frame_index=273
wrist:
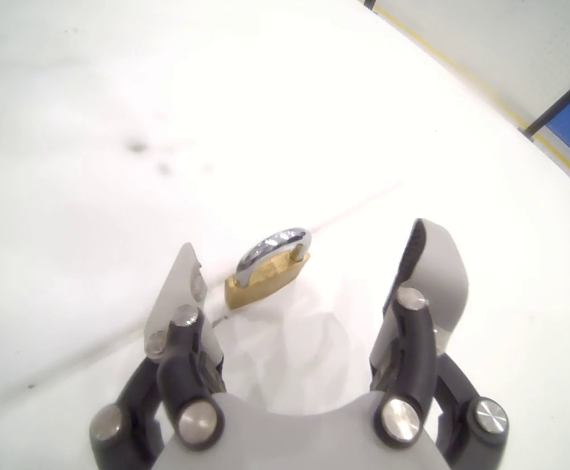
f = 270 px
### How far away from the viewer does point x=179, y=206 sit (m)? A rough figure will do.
0.18 m.

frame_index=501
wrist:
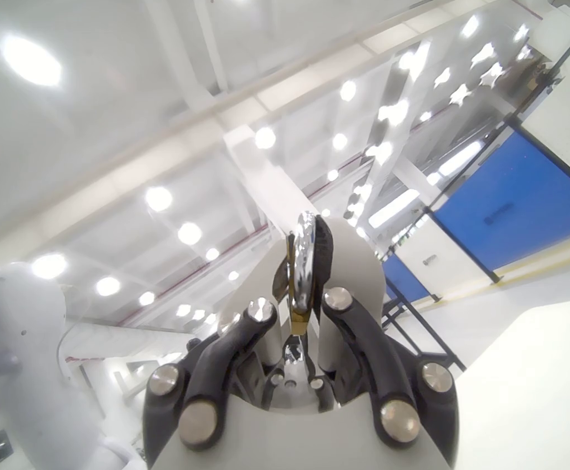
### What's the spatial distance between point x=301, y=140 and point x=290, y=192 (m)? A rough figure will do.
1.58 m.

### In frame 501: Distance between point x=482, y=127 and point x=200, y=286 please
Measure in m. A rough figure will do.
6.95 m.

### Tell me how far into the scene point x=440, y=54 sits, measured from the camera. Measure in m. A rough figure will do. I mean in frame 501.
3.83 m.

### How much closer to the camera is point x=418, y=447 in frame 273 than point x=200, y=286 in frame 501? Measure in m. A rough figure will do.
5.81 m.

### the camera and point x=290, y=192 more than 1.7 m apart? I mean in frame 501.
Yes.

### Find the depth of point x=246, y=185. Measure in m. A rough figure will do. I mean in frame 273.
0.20 m.

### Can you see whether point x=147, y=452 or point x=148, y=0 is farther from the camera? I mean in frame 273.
Point x=148, y=0.

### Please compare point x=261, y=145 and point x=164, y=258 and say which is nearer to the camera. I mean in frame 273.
Point x=164, y=258.

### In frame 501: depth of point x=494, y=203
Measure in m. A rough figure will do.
2.36 m.

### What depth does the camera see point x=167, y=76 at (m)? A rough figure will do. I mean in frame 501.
2.87 m.

